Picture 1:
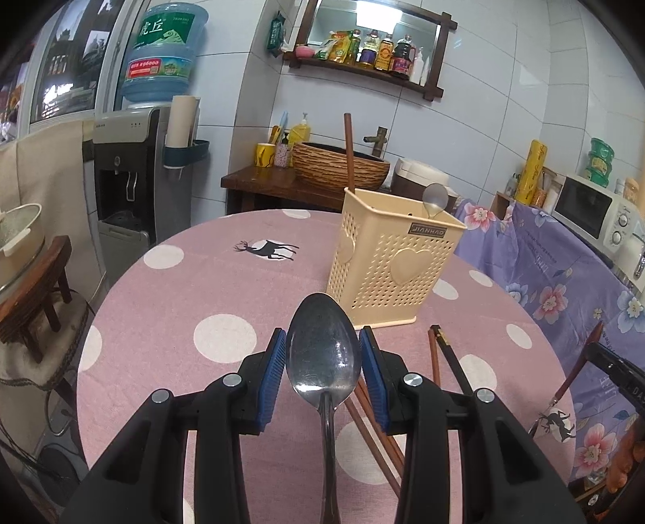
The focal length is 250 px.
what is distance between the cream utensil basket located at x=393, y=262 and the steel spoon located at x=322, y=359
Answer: roughly 16.9 centimetres
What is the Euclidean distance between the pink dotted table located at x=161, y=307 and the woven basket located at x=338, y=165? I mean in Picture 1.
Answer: roughly 68.0 centimetres
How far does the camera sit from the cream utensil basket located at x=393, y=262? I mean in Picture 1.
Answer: roughly 24.9 centimetres
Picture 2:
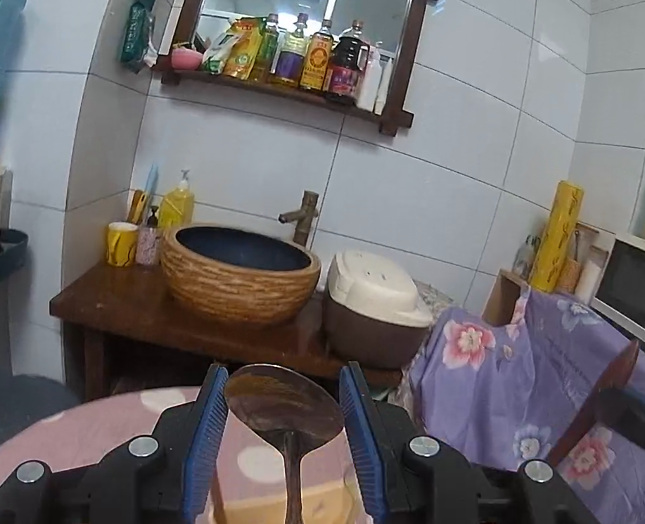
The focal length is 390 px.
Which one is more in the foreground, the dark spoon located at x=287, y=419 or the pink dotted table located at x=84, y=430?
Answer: the dark spoon
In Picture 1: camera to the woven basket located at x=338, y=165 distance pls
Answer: roughly 75.5 centimetres
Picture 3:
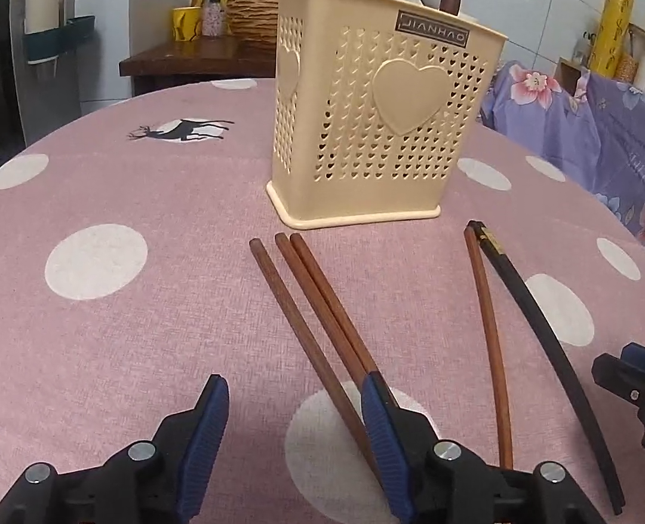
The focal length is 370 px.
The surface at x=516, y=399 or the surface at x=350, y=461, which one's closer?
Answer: the surface at x=350, y=461
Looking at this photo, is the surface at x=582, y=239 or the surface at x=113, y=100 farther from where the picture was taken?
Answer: the surface at x=113, y=100
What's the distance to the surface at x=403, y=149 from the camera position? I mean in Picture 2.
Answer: roughly 115.6 centimetres
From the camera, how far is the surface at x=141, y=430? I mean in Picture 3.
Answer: roughly 12.7 centimetres
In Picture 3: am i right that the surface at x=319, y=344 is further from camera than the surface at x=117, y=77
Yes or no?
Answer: no
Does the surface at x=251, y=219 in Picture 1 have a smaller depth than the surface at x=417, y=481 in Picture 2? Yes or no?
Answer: no
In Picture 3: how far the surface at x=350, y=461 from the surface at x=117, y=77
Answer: roughly 95.0 centimetres
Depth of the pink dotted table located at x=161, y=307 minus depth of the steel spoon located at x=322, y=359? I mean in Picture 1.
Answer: roughly 15.0 centimetres
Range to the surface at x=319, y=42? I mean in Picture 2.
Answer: roughly 95.4 centimetres
